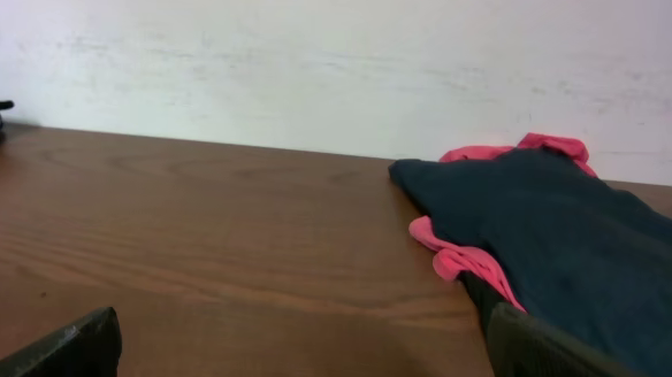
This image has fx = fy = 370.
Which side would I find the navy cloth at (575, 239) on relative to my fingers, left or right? Pretty sure it's right.
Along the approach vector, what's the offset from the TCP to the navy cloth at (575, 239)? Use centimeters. 23.6 cm.
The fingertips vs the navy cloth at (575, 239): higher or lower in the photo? In the photo, the fingertips appear lower than the navy cloth at (575, 239).
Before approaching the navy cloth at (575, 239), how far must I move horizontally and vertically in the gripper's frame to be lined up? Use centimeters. It's 26.2 cm to the right and 11.1 cm down.
